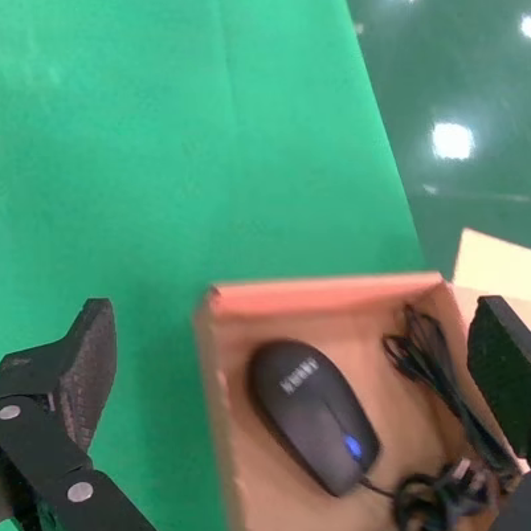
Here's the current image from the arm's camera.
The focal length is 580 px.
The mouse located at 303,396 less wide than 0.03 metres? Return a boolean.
false

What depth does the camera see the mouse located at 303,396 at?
about 0.344 metres

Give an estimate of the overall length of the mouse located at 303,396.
about 0.100 metres

